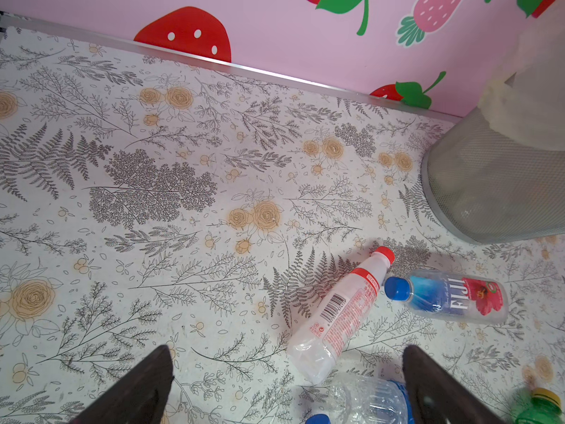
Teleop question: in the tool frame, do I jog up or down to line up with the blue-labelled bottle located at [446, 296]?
Down
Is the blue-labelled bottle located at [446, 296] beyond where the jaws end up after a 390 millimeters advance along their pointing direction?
Nope
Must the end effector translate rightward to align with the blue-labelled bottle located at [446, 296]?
Yep
